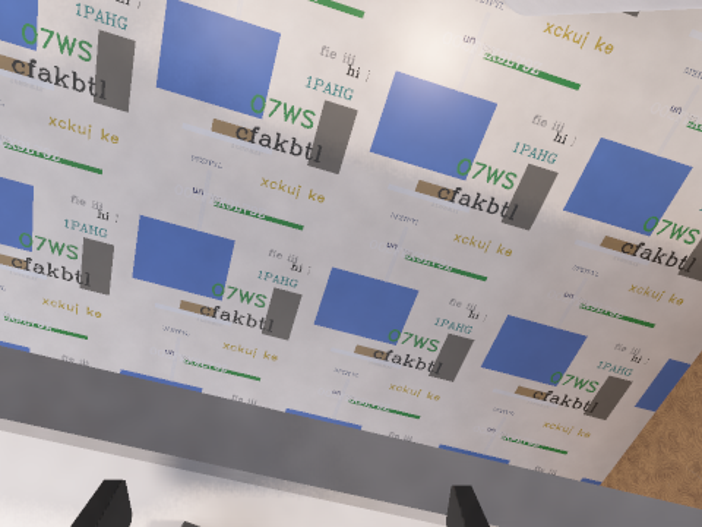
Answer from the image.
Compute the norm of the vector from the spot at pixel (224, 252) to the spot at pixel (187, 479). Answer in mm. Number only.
715
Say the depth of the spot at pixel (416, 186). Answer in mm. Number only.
777
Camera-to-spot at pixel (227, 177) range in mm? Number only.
768
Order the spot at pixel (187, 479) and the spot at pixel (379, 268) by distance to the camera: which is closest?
spot at pixel (187, 479)
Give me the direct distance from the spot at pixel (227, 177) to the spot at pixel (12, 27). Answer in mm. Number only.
350
